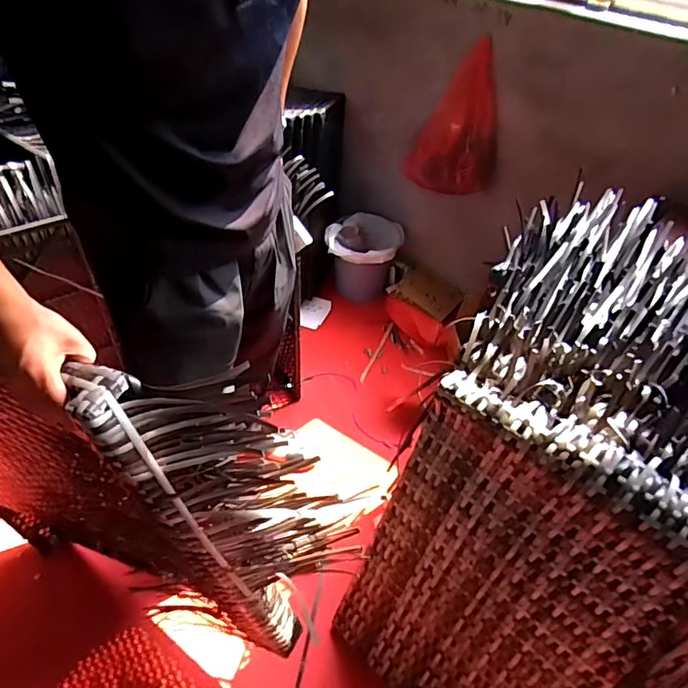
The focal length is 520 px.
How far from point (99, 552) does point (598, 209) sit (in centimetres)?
133.5

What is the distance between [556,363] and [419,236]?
106.8cm

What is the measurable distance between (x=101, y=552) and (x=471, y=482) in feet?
3.066

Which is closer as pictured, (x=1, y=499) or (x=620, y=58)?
(x=1, y=499)

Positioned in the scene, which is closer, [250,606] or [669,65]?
[250,606]

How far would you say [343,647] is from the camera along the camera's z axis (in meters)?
1.115

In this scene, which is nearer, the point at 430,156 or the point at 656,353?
the point at 656,353

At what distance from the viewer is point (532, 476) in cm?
76.3

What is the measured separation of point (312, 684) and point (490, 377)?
769mm

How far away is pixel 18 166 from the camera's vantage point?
1.154 metres

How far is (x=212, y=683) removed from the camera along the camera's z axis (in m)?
1.080

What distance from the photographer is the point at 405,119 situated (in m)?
1.636

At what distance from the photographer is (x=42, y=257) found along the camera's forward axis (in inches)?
45.17

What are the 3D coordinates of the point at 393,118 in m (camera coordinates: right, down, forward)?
(0.155, -0.712, 1.651)

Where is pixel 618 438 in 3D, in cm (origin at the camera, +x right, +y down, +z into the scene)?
(37.3, 12.8, 71.2)

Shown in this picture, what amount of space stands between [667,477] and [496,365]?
0.275 metres

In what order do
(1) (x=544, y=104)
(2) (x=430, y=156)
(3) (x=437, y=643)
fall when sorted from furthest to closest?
(2) (x=430, y=156), (1) (x=544, y=104), (3) (x=437, y=643)

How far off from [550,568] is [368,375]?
36.74 inches

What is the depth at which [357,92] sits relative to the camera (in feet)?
5.437

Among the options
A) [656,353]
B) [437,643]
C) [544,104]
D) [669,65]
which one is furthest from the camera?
[544,104]

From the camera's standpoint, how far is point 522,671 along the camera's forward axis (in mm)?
868

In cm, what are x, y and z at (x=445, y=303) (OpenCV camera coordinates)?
(34.9, -14.1, 180.7)

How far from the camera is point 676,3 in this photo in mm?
1195
